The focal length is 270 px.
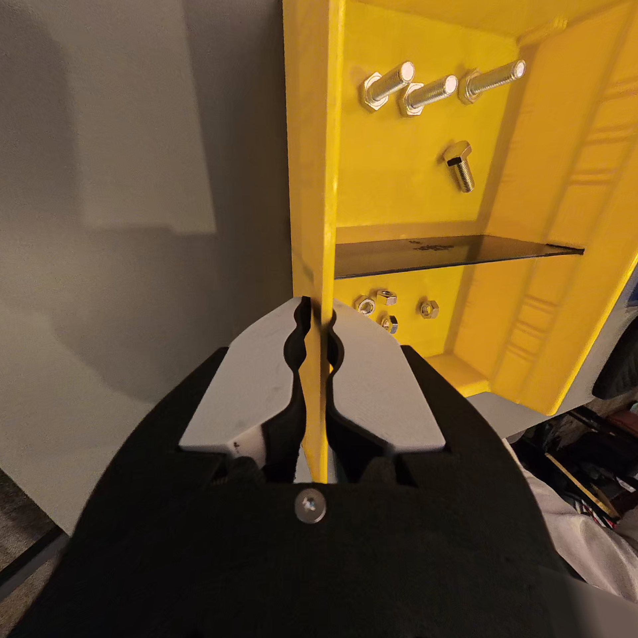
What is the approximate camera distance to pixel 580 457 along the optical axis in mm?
1523

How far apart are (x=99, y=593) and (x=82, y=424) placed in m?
0.218

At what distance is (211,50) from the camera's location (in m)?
0.139

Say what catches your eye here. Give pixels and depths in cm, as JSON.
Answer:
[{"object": "yellow bin", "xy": [538, 241], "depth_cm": 21.0}, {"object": "black divider", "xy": [449, 254], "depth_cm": 18.3}]

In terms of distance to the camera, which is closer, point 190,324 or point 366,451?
point 366,451

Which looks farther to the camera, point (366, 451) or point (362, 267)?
point (362, 267)

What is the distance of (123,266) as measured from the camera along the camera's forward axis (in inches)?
6.54

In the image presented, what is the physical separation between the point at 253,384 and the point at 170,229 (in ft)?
0.445

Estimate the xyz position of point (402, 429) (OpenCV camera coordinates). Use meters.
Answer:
(0.021, 0.028, 0.068)

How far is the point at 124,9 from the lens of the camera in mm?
123

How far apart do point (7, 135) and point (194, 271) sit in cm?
10.0

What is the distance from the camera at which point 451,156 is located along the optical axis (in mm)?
198

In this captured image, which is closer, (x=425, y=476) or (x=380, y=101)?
(x=425, y=476)

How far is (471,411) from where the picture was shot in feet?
0.236

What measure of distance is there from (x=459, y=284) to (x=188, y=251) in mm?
239

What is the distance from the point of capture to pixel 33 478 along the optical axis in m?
0.205

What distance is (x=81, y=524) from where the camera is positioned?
51 millimetres

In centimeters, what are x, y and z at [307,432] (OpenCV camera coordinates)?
(-0.7, 7.5, 17.6)
